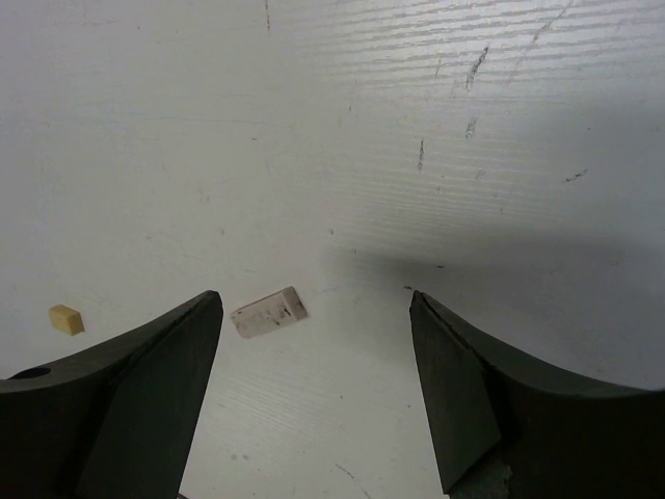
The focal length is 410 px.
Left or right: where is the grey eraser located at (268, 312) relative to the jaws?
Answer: left
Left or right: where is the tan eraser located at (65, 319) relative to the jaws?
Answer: left
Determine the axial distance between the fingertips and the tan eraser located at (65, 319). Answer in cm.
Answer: 11.7
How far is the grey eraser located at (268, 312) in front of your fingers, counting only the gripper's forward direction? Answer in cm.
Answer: 5.3
